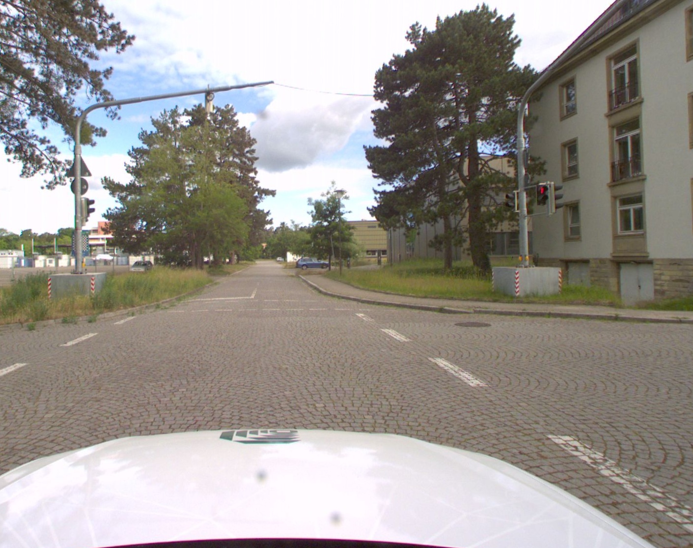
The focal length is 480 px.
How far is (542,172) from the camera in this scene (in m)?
32.8

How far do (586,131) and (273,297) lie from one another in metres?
20.5

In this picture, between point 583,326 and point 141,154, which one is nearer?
point 583,326

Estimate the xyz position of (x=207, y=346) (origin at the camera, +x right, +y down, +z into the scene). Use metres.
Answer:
(-2.40, 1.21, 7.82)

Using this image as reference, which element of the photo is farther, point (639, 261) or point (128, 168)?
point (128, 168)

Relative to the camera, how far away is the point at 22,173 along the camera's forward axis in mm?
19585

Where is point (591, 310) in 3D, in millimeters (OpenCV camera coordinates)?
(5885, 871, 13523)

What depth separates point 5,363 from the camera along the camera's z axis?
6346mm

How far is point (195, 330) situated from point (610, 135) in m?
24.8

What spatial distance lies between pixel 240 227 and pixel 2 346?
114 feet

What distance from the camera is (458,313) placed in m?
13.9

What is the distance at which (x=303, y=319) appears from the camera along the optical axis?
37.7 feet

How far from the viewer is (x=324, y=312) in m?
13.2

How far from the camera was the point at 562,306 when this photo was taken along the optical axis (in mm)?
14450

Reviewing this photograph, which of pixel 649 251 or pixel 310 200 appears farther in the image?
pixel 310 200

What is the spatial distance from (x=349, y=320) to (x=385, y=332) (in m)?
1.89

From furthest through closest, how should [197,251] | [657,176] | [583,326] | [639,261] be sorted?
[197,251] > [639,261] > [657,176] > [583,326]

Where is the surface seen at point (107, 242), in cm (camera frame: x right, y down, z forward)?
(-2587, -330, 4706)

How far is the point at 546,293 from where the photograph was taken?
1587 cm

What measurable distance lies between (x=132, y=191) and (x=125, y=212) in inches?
285

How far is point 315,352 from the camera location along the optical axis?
296 inches

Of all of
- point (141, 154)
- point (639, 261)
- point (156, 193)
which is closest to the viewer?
point (639, 261)

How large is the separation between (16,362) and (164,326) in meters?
3.87
